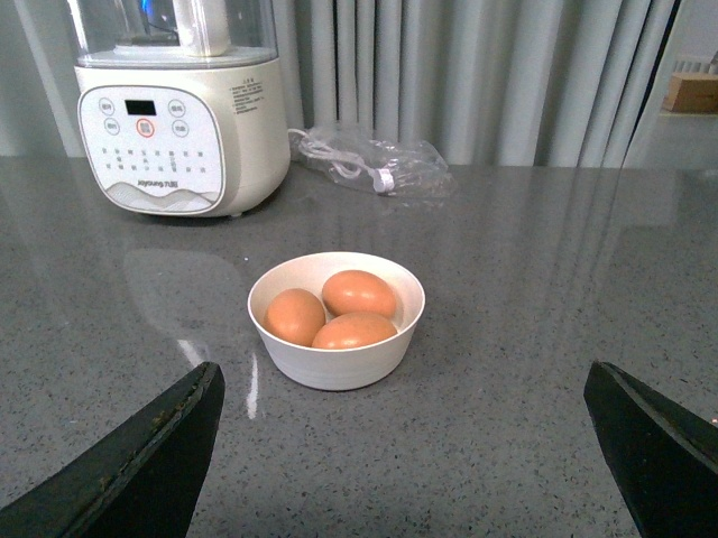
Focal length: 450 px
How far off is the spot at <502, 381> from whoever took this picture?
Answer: approx. 29.6 cm
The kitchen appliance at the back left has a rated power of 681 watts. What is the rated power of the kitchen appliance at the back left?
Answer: Its rated power is 681 watts.
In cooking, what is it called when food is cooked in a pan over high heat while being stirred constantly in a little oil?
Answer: Stir-frying
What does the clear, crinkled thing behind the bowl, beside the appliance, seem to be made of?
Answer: Clear plastic
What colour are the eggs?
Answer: Orange-brown
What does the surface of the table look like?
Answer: It is covered in fine speckles.
